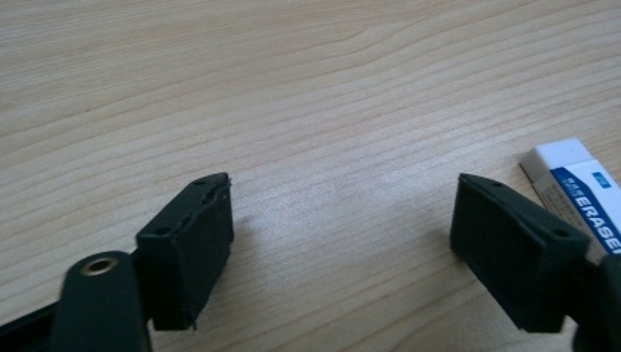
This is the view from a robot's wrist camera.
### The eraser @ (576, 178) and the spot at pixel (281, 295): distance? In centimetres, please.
10.0

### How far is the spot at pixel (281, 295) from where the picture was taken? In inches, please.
3.7

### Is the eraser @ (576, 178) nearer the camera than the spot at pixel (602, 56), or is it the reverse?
eraser @ (576, 178)

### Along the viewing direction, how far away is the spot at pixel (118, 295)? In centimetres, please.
5.3

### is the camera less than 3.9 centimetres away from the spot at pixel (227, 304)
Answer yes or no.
No

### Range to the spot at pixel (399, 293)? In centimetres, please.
9.5

